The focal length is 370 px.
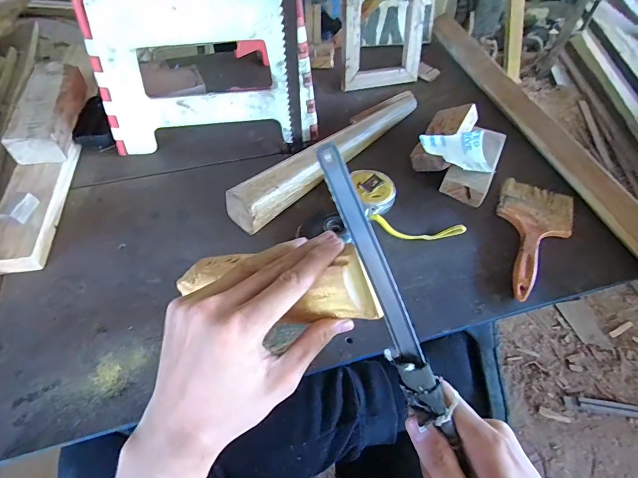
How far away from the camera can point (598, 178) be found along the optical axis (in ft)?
1.635

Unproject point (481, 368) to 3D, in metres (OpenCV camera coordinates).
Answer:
(0.228, 0.182, 0.521)

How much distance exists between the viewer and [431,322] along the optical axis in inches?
15.69

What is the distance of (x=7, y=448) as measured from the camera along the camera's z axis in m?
0.316

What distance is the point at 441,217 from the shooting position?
495 millimetres

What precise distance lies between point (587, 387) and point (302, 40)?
47.23 inches

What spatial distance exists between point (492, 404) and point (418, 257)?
22.6 cm

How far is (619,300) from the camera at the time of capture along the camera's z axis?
1.252 m

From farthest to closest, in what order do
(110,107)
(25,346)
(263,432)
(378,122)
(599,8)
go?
(599,8), (378,122), (110,107), (263,432), (25,346)

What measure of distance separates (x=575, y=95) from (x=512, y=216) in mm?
1985

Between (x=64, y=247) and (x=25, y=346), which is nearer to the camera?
(x=25, y=346)

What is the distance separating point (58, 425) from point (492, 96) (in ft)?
2.451

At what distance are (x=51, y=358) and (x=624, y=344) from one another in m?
1.473

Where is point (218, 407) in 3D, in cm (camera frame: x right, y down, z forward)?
(-5.9, 9.8, 21.7)

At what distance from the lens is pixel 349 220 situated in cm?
24.1

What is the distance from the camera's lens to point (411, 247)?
0.454 meters

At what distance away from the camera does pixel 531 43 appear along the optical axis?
190.5cm

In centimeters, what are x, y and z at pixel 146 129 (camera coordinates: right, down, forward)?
(-24.0, -15.2, 51.8)

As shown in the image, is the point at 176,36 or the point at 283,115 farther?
the point at 283,115

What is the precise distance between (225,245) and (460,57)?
588mm

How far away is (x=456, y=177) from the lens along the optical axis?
48.5cm

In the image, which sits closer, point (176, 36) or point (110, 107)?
point (176, 36)

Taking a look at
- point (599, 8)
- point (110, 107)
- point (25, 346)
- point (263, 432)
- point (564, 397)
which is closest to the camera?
point (25, 346)
